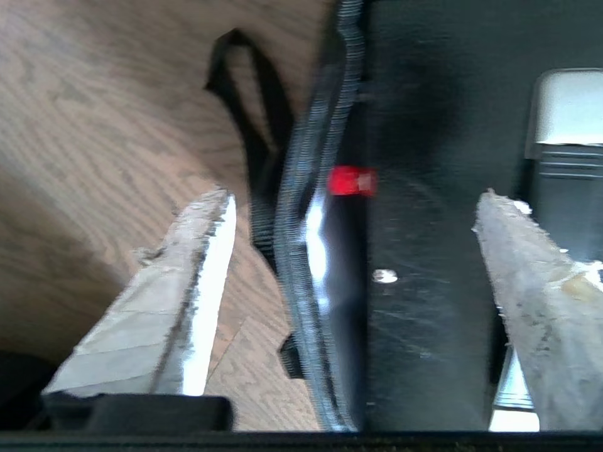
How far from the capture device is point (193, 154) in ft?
1.21

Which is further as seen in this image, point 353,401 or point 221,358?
point 221,358

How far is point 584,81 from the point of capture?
0.15 metres

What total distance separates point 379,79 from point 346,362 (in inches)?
5.78

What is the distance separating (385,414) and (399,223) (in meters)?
0.12

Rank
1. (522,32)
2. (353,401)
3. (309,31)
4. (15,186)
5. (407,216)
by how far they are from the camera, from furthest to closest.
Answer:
(15,186), (309,31), (353,401), (407,216), (522,32)

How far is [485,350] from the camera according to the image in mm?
204

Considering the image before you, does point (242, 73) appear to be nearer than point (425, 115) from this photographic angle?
No

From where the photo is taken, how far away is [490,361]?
20.6cm

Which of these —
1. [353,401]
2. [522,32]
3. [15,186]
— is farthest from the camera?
[15,186]

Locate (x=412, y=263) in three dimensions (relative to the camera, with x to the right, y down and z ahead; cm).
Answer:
(5.6, 1.9, 19.9)

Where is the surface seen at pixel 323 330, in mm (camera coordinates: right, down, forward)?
(12, 54, 209)

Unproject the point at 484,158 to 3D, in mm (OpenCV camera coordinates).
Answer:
(79, -29, 171)

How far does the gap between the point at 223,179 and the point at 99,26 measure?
0.16 meters

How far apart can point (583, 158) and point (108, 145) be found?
0.37 meters

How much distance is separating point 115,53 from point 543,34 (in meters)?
0.33

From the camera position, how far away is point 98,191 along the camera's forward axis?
407 millimetres

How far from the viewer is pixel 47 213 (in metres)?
0.43

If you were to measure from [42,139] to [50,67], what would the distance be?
7.0cm

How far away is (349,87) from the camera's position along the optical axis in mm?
166

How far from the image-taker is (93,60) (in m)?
0.36

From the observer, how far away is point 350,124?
180 millimetres

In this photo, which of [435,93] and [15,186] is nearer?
[435,93]
